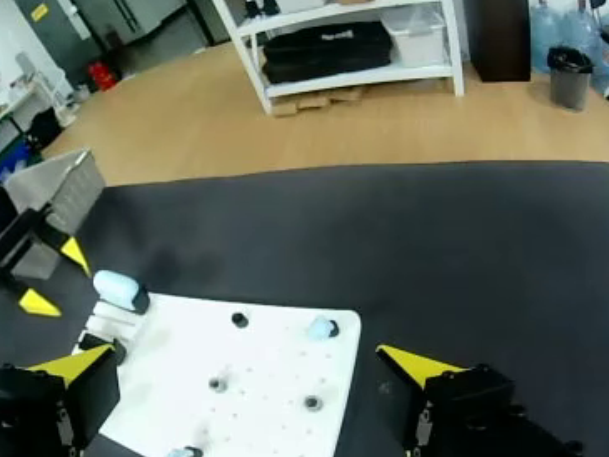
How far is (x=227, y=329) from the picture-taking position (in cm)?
29.9

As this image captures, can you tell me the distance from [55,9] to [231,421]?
16.527ft

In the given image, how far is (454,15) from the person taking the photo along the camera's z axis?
1370mm

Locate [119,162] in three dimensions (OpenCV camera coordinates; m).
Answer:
(-1.333, -0.488, 2.289)

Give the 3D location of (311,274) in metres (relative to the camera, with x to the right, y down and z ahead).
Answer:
(0.006, 0.042, 0.320)

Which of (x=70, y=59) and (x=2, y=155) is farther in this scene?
(x=70, y=59)

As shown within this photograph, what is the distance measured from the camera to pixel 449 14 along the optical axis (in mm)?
1375

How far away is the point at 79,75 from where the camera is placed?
3752 mm

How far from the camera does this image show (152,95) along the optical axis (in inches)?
118.76

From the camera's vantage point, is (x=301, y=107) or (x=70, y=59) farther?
(x=70, y=59)

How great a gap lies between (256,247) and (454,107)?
165.4cm

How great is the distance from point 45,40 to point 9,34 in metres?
0.580

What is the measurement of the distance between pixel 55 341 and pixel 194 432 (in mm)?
248

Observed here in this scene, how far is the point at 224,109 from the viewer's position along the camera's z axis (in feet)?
7.544

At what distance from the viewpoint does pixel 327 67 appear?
5.968ft

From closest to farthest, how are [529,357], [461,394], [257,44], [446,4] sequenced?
1. [461,394]
2. [529,357]
3. [446,4]
4. [257,44]

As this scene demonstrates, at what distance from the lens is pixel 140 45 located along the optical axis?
349.7 cm
